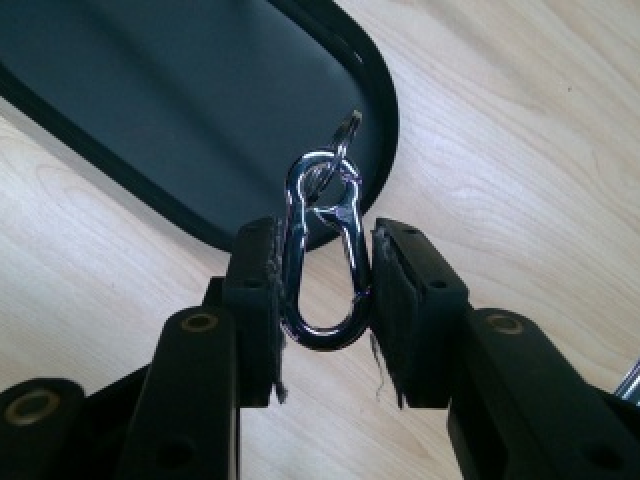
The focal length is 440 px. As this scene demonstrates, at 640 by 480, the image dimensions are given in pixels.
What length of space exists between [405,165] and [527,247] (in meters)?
0.10

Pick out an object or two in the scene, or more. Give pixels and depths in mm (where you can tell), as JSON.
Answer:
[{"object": "small ring", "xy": [347, 129]}, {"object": "silver carabiner", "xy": [323, 263], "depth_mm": 284}]

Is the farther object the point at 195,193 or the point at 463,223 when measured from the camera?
the point at 463,223

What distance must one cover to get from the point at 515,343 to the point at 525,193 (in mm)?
260

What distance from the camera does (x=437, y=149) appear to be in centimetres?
29.1

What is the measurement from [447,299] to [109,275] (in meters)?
0.24

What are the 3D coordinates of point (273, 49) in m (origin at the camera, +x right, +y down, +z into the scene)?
(-0.030, -0.120, 0.270)

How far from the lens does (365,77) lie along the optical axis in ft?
0.91

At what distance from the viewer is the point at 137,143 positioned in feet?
0.86

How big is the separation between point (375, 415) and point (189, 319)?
0.25 meters

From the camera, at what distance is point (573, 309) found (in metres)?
0.31

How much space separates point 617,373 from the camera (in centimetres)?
32.2

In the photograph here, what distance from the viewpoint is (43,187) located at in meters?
0.26

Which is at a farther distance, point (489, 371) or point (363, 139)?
point (363, 139)

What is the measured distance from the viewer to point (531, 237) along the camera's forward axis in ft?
1.00

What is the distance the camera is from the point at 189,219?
0.880 ft

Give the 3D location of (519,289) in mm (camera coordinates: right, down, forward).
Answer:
(135, 33, 305)
